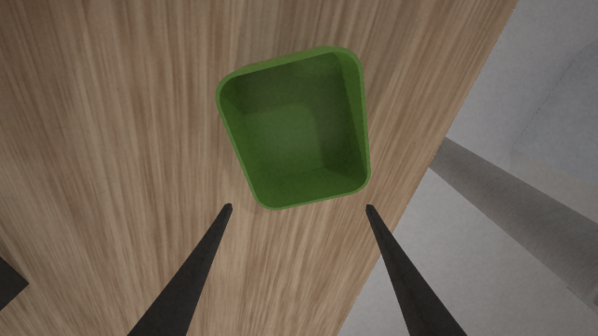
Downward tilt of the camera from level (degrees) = 61
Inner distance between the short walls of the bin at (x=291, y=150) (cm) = 9
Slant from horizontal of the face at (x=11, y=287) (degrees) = 90
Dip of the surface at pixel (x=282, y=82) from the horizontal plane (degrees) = 0
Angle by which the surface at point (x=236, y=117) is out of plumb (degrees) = 0
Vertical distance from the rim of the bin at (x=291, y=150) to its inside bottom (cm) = 4
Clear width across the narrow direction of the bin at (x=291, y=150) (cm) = 7
